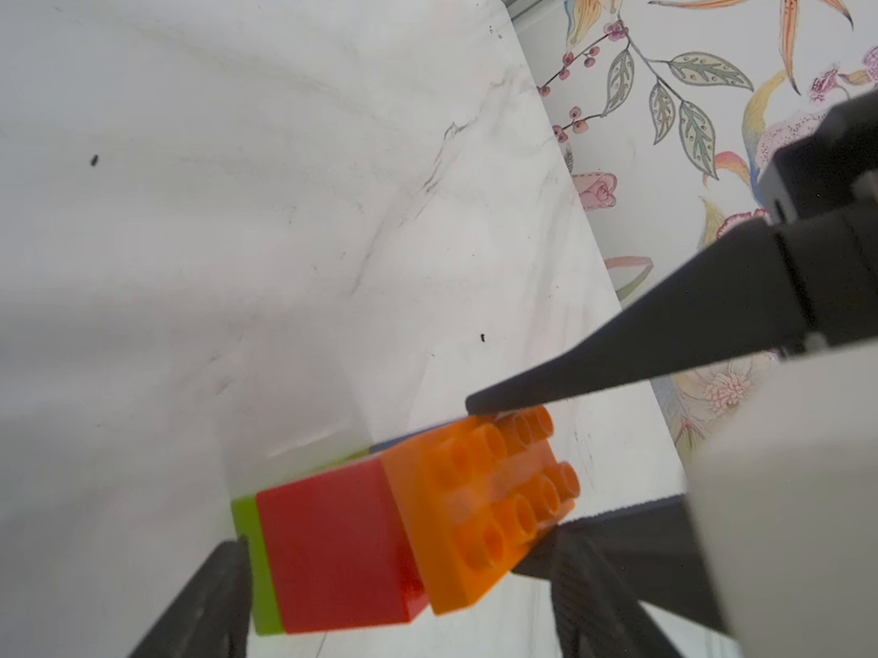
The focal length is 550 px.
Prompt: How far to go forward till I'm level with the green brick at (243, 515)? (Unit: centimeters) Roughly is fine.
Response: About 3 centimeters.

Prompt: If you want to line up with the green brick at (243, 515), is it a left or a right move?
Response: Left.

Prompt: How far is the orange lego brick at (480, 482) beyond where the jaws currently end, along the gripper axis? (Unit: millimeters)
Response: About 21 millimeters.

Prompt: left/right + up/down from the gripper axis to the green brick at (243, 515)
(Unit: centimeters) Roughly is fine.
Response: 4 centimeters to the left, 3 centimeters down.

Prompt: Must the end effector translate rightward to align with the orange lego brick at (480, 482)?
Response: Yes.

